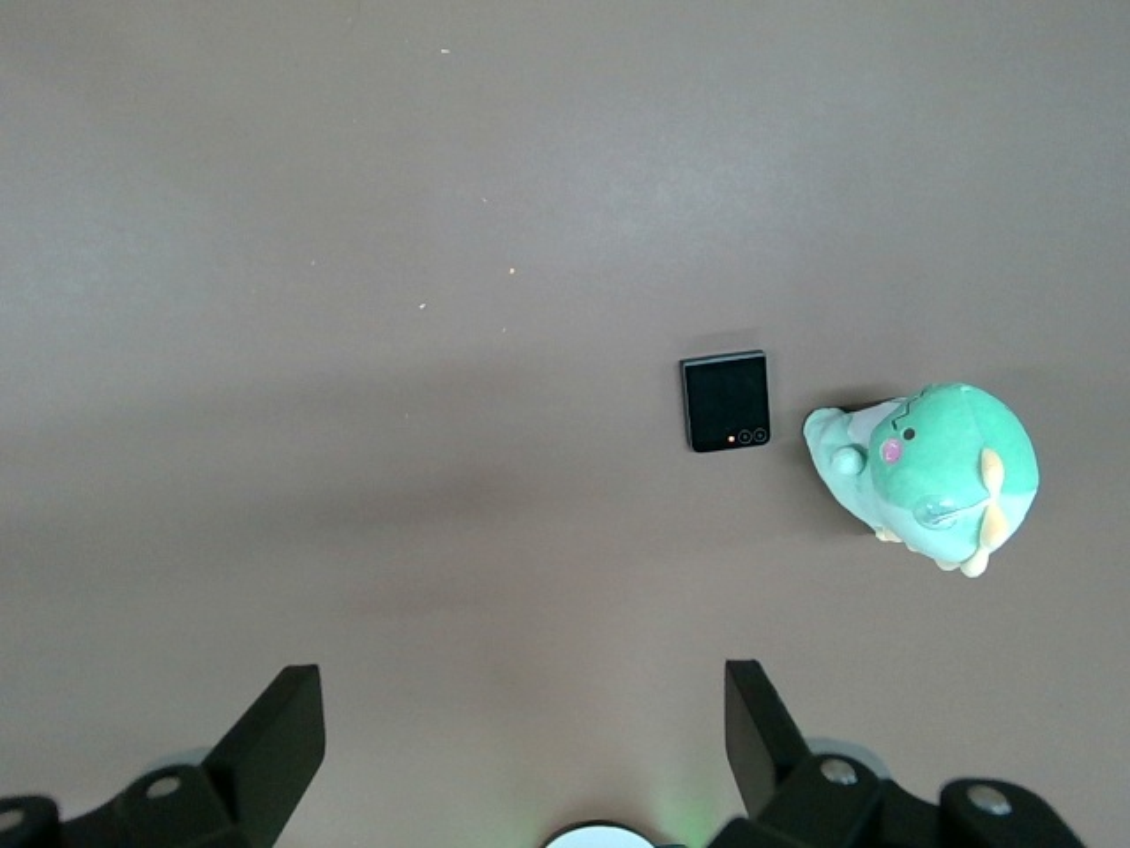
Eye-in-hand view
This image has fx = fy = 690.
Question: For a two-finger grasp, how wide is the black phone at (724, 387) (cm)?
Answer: ~7.1 cm.

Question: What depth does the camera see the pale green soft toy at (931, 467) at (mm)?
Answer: ~446 mm.

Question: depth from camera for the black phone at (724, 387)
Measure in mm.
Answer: ~593 mm.

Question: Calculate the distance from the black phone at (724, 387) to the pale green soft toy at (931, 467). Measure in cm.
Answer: ~18.9 cm.

